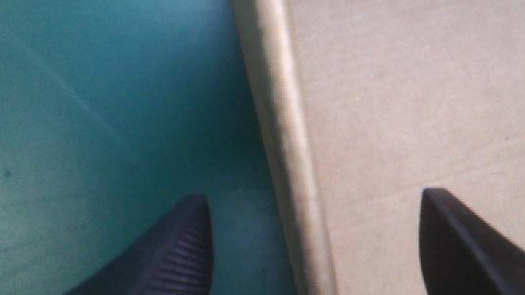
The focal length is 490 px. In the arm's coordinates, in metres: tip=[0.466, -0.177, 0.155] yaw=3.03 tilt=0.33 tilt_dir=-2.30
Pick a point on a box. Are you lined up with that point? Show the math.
Box: pixel (436, 33)
Spot straight below the gripper: (316, 226)
Error right in the picture ≈ 0.064 m
Error up in the picture ≈ 0.049 m
Picture right, in the arm's axes = (cos(yaw), sin(yaw)) = (cos(3.03), sin(3.03)) = (-0.994, 0.111)
Picture up, in the arm's axes = (-sin(yaw), cos(yaw)) = (-0.111, -0.994)
Move = error right · picture right + error up · picture up = 0.064 · (-0.994, 0.111) + 0.049 · (-0.111, -0.994) = (-0.069, -0.042) m
Target = tip + move = (0.466, -0.177) + (-0.069, -0.042) = (0.397, -0.219) m
Length of the move = √((-0.069)² + (-0.042)²) = 0.081 m
Lined up (within 0.02 m)? 0.081 ≥ 0.02, so no
